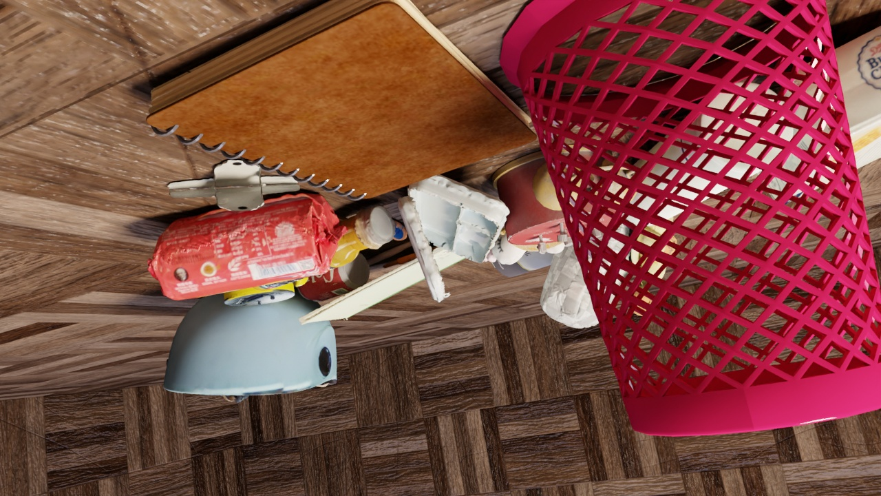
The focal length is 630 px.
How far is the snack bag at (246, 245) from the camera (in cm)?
57.1
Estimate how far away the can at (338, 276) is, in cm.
83.3
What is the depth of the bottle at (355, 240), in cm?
66.1
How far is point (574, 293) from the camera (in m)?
0.67
